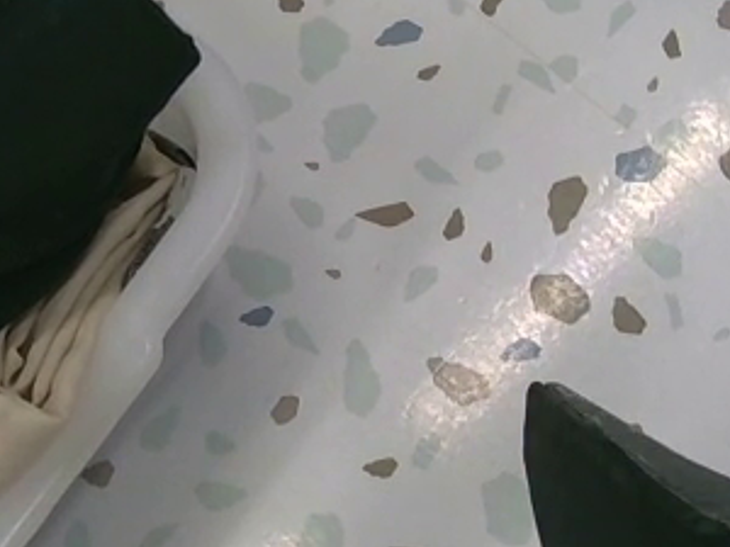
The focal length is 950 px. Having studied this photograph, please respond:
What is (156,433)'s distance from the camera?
0.31m

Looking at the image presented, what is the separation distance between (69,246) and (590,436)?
117 mm

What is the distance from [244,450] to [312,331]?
4.4cm

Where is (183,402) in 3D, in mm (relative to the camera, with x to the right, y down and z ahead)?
(-60, 42, 309)

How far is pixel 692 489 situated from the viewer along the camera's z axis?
0.10m

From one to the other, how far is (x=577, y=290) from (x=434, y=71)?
88 mm

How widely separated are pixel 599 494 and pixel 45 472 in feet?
0.41

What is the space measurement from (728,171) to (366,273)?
4.61 inches

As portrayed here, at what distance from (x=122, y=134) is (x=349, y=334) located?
5.51 inches

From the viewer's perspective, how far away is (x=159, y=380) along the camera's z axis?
313 millimetres

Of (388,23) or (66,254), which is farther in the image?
(388,23)

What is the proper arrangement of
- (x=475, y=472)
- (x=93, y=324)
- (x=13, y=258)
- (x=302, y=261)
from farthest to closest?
(x=302, y=261)
(x=475, y=472)
(x=93, y=324)
(x=13, y=258)

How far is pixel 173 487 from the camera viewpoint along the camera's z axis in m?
0.30

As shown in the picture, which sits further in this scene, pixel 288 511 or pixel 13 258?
pixel 288 511

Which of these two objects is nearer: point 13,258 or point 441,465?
point 13,258

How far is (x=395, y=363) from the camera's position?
30.2cm

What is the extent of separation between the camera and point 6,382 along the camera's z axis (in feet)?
0.62

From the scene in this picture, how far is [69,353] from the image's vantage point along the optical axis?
199 mm

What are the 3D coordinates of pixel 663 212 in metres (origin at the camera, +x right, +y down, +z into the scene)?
(0.092, -0.019, 0.301)

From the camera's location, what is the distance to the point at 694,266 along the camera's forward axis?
0.972 feet

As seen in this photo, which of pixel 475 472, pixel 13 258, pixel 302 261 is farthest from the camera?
pixel 302 261

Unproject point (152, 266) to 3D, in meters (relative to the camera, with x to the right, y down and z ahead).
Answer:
(-0.048, -0.002, 0.210)

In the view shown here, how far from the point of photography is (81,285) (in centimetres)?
20.8
